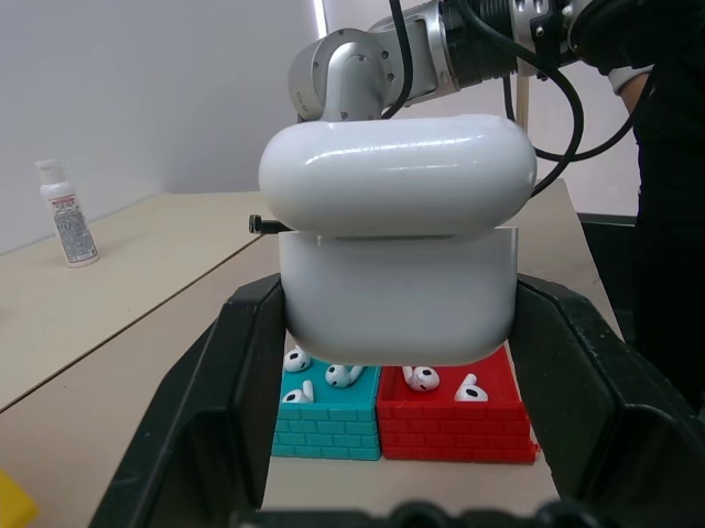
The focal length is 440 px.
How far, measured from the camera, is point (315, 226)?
3.15 inches

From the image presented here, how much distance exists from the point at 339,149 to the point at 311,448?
0.594 ft

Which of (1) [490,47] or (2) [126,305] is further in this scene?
(2) [126,305]

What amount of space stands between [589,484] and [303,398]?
0.628 ft

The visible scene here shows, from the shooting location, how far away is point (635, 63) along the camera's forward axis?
249mm

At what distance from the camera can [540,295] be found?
0.081 metres

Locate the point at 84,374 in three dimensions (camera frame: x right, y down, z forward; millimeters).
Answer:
(-193, 75, 314)

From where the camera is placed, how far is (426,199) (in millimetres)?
74

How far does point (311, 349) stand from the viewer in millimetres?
95

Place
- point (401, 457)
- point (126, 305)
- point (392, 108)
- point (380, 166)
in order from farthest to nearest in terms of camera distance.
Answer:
point (126, 305)
point (392, 108)
point (401, 457)
point (380, 166)

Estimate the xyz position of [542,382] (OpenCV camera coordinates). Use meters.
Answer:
(0.035, 0.020, 0.078)

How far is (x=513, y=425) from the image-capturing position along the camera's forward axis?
191mm

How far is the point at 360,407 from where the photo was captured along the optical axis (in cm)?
20.4

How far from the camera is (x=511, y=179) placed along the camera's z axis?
7.2 centimetres

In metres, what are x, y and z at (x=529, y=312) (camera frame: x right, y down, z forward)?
(0.035, 0.008, 0.085)

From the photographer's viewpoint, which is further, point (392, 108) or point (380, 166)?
point (392, 108)

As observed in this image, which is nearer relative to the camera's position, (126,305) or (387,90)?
(387,90)

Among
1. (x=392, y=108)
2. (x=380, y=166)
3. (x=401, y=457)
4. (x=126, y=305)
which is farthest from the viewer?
(x=126, y=305)

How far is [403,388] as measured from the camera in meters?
0.249

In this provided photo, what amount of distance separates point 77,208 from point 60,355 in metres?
0.267

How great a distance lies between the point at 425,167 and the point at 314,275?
0.106 feet

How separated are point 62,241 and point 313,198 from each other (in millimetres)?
577
